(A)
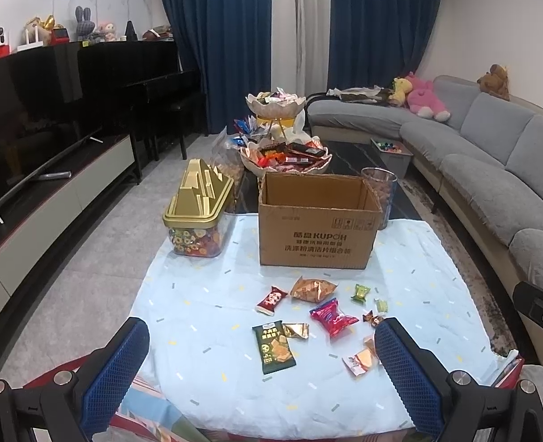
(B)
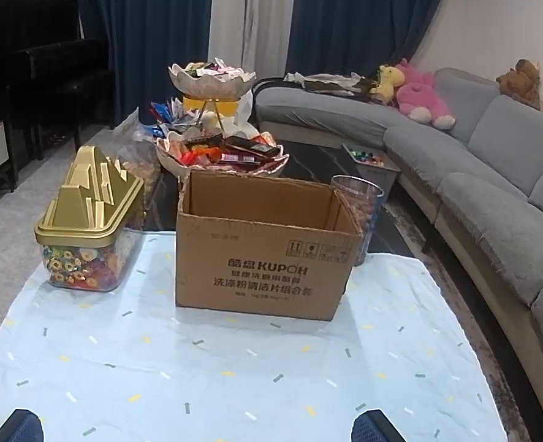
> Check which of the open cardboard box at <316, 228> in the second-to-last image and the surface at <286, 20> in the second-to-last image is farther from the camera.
The surface at <286, 20> in the second-to-last image
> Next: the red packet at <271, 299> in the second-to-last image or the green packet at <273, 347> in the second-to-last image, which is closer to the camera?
The green packet
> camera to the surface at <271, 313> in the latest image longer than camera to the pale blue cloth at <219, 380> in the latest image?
Yep
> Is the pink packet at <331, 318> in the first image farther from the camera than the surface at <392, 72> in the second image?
Nope
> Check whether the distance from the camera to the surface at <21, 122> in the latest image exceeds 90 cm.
Yep
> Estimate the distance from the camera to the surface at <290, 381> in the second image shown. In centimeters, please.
42.9 cm
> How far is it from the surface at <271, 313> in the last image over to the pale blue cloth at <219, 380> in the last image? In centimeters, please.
13.9 cm
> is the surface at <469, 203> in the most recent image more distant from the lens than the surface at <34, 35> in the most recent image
Nope
